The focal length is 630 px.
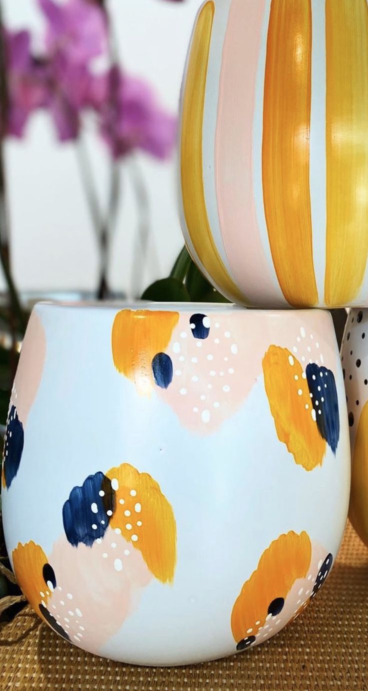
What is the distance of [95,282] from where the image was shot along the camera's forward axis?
1008 millimetres

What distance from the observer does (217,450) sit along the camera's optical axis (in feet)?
0.99

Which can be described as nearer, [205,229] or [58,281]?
[205,229]

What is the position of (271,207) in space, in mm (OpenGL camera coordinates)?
(46, 72, -331)

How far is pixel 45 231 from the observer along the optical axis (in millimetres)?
989

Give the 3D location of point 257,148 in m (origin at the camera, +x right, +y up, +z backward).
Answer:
(0.04, 0.10, -0.33)

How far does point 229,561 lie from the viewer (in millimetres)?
308

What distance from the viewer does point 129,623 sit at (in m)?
0.31

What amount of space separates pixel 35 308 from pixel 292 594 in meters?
0.21

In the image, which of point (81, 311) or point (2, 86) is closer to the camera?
point (81, 311)

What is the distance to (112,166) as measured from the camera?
2.98 feet

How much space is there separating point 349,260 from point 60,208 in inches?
28.3

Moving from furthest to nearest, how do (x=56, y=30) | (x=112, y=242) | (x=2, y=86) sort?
(x=112, y=242), (x=56, y=30), (x=2, y=86)

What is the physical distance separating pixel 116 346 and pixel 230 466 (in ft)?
0.26

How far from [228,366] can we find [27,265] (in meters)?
0.75

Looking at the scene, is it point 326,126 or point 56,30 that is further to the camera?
point 56,30

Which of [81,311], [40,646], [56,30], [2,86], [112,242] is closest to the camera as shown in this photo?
[81,311]

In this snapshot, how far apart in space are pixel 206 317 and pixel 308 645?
0.71 feet

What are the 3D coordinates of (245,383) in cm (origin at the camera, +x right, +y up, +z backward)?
(3, -2, -31)

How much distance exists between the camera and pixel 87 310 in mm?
314

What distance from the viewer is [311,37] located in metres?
0.32

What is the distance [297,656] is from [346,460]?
0.12 m

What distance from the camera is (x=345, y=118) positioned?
317 mm
